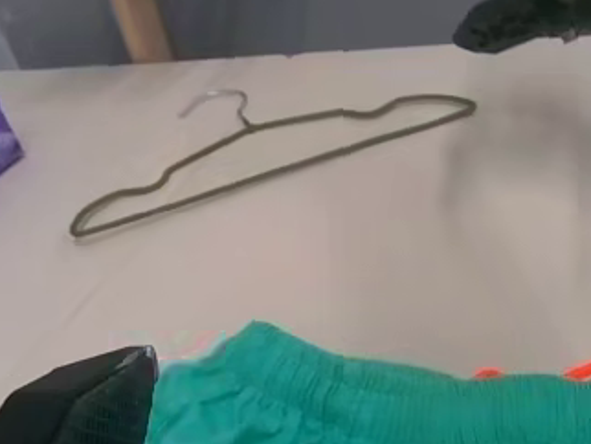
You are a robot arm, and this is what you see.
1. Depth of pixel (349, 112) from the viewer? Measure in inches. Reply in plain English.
In this image, the depth of pixel (349, 112) is roughly 20.9 inches.
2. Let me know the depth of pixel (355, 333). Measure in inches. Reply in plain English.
Along the camera's viewing axis, pixel (355, 333) is 12.8 inches out.
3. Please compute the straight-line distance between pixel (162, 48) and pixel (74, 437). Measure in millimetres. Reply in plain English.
Measured in 3D, the distance from pixel (162, 48) to pixel (74, 437) is 714 millimetres.
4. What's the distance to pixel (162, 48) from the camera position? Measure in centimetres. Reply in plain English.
The estimated depth of pixel (162, 48) from the camera is 75.4 centimetres.
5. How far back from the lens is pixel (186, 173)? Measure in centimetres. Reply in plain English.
Relative to the camera, pixel (186, 173) sits at a depth of 51.2 centimetres.
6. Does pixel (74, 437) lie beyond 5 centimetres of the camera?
Yep.
